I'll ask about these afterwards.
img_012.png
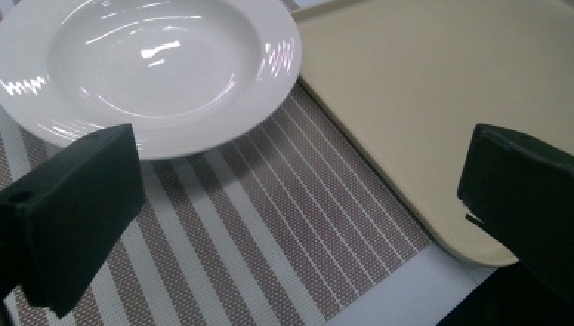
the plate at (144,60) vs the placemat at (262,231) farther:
The plate.
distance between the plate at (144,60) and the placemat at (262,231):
16.9 cm.
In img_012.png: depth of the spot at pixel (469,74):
30.3 cm.
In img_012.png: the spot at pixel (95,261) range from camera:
6.9 cm.
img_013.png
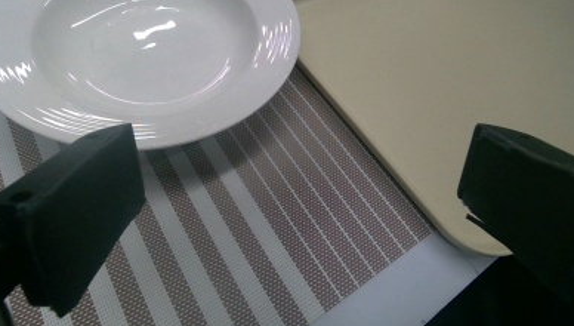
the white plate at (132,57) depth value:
23.7 cm.
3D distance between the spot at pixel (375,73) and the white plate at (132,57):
19.0 cm.
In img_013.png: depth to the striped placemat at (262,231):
19.4 cm.
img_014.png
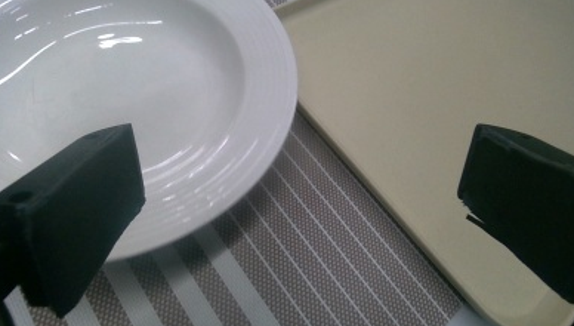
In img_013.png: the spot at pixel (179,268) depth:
17.7 cm.
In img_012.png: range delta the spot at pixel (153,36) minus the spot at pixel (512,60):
-5.4 cm.
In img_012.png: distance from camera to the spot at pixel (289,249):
19.8 cm.
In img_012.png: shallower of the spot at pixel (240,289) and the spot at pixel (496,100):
The spot at pixel (240,289).
